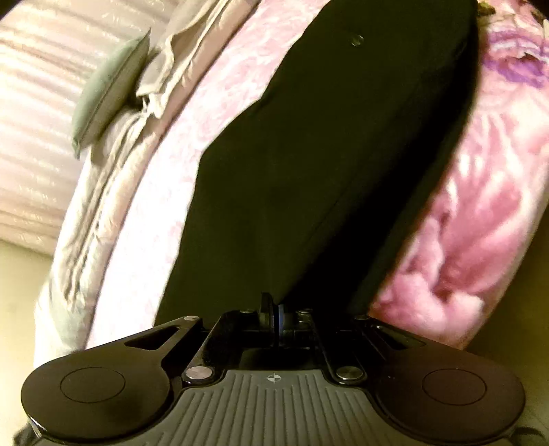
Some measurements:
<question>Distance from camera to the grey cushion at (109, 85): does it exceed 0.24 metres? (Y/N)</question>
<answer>Y</answer>
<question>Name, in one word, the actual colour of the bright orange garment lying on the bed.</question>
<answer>Black</answer>
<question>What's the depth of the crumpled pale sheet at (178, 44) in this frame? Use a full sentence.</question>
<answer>The crumpled pale sheet at (178, 44) lies at roughly 0.516 metres from the camera.</answer>
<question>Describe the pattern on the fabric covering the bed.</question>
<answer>It has a pink floral-looking print on a pale background.</answer>
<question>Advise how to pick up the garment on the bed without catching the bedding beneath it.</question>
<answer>Pinch a raised fold of the garment and lift it gently, keeping the fingertips clear of the sheet.</answer>
